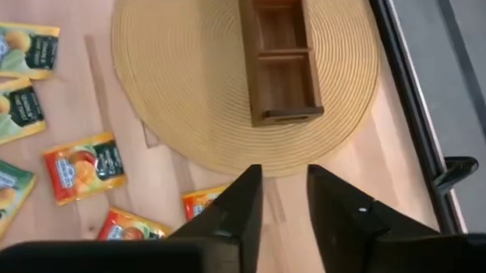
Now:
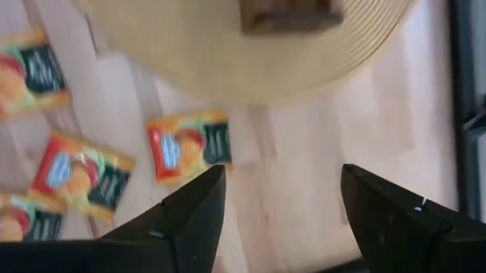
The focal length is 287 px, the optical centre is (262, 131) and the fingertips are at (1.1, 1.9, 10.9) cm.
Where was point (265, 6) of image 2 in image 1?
[268, 107]
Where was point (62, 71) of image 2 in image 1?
[122, 161]
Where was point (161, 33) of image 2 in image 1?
[194, 130]
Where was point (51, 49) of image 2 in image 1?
[116, 146]
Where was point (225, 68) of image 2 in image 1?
[242, 151]
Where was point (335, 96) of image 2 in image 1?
[327, 165]
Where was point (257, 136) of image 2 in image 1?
[270, 203]
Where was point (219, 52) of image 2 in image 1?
[236, 140]
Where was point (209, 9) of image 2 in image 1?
[229, 112]
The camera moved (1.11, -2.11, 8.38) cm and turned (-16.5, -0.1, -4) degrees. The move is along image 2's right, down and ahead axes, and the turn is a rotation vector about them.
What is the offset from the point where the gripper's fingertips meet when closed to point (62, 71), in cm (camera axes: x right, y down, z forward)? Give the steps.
In image 1: (122, 161)
Lens distortion: small
With the camera's turn undone = (122, 161) rotated by (16.5, 0.1, 4) degrees = (121, 68)
Disparity in x = 121 − 62 = 59 px
Pixels from centre = 121 − 262 = -141 px
Depth = (focal length × move right − pixels from centre × move ahead) ÷ disparity = (287 × 1.11 − (-141) × 8.38) ÷ 59 = (318.57 − (-1181.58)) ÷ 59 = 1500.15 ÷ 59 = 25.4 cm
Right of the camera ≈ -18.0 cm
Down from the camera ≈ -5.3 cm
From the fingertips = (right, down, depth) − fingertips = (-18.0, -5.3, 25.4) − (1.1, 1.9, 10.9) = (-19.1, -7.2, 14.5) cm
Would the fingertips close on that exact spot? no
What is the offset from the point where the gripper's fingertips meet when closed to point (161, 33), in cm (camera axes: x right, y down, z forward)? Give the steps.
In image 1: (194, 130)
Lens distortion: small
With the camera's turn undone = (194, 130) rotated by (16.5, 0.1, 4) degrees = (195, 40)
Disparity in x = 195 − 161 = 34 px
Pixels from centre = 195 − 262 = -67 px
Depth = (focal length × move right − pixels from centre × move ahead) ÷ disparity = (287 × 1.11 − (-67) × 8.38) ÷ 34 = (318.57 − (-561.46)) ÷ 34 = 880.03 ÷ 34 = 25.9 cm
Right of the camera = (x − centre x) × depth ÷ focal length = (161 − 262) × 25.9 ÷ 287 = -9.1 cm
Down from the camera = (y − centre y) × depth ÷ focal length = (33 − 131) × 25.9 ÷ 287 = -8.8 cm
From the fingertips = (right, down, depth) − fingertips = (-9.1, -8.8, 25.9) − (1.1, 1.9, 10.9) = (-10.2, -10.7, 15.0) cm
Would the fingertips close on that exact spot? no
